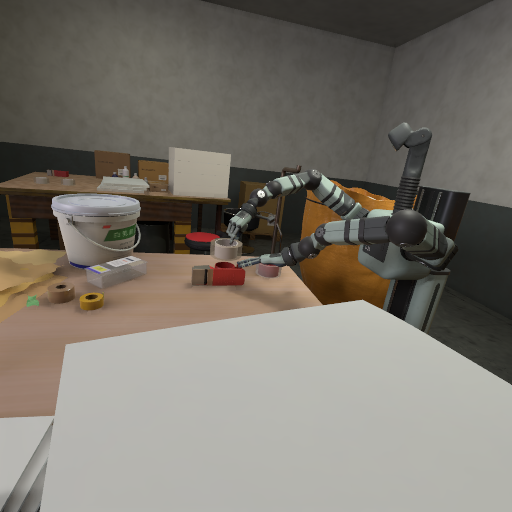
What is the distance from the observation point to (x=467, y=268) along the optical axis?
3.201m

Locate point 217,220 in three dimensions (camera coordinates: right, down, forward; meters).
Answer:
(-0.419, -0.386, 3.166)

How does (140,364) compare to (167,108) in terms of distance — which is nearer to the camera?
(140,364)

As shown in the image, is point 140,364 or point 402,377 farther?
point 402,377

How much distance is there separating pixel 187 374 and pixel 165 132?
4.434 metres

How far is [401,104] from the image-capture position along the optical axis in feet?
14.095

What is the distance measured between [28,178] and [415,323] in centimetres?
335.7

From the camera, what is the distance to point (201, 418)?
0.971ft

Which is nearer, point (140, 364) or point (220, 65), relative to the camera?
point (140, 364)

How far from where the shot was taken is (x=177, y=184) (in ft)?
9.069

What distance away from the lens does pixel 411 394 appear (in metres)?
0.363

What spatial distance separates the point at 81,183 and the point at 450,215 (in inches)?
119.47

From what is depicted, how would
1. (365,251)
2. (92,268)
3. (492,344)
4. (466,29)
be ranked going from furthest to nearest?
(466,29)
(492,344)
(365,251)
(92,268)

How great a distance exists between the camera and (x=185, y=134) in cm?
423.0

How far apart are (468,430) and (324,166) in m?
4.911

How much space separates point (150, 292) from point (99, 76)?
415.0 cm

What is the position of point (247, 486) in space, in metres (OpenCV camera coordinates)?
(-0.007, 0.190, 0.240)

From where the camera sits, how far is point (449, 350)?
1.529 feet

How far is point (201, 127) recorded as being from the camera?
13.926 ft

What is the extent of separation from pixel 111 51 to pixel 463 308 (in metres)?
5.078

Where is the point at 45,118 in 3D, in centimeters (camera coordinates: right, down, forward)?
(-275.3, -179.8, 380.8)

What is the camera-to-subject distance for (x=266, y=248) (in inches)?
159.89

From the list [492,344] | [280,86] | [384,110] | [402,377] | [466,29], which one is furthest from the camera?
[384,110]
